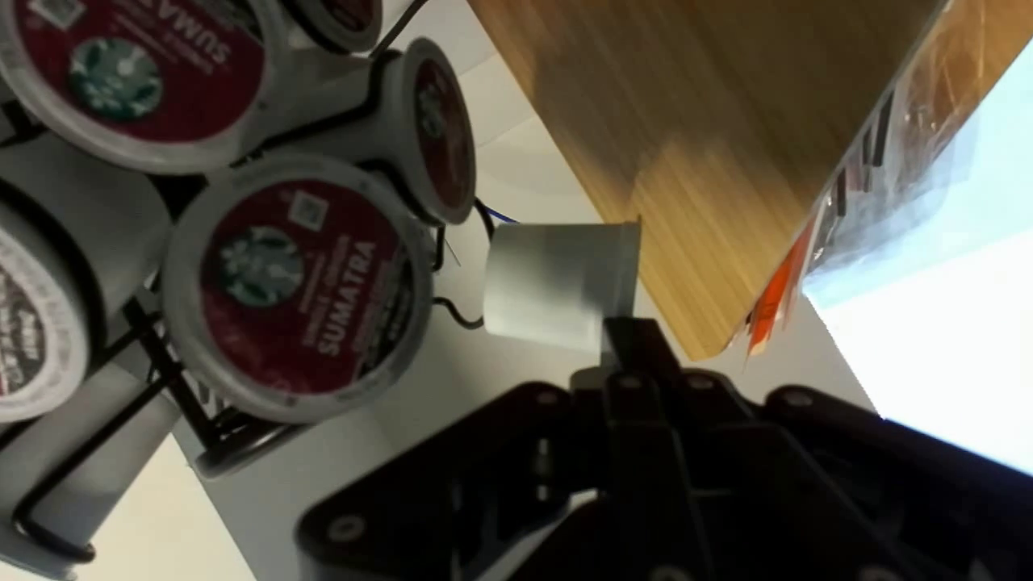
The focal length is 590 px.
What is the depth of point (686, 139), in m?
0.228
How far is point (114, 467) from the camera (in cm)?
14.7
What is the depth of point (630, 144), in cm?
25.4
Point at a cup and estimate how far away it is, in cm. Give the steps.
Position in the image: (561, 277)
Opposite edges: (485, 276), (635, 289)
Apparent span = √((635 − 485)² + (289 − 276)²) = 151 px
True span ≈ 4.6 cm
Distance from the camera = focal length × true span / apparent span = 590 × 4.6 / 151 = 18.0 cm
